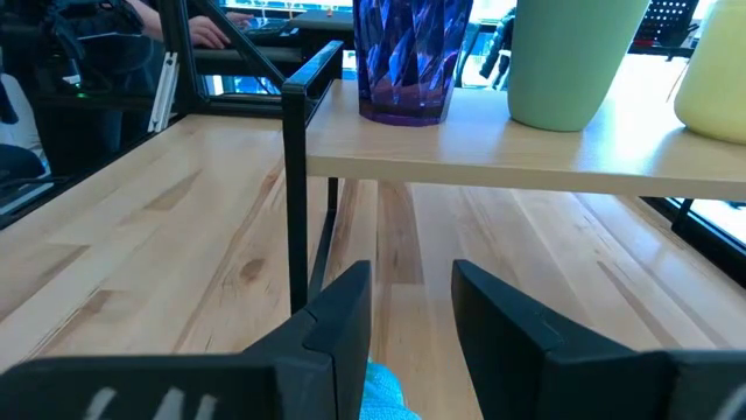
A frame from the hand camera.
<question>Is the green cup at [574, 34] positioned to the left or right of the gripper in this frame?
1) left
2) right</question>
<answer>2</answer>
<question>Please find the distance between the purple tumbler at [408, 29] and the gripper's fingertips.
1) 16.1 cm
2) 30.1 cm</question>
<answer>1</answer>
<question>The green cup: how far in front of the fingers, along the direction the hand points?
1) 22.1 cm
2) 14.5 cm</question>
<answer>2</answer>
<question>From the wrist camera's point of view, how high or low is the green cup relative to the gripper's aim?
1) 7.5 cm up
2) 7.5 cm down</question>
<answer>1</answer>
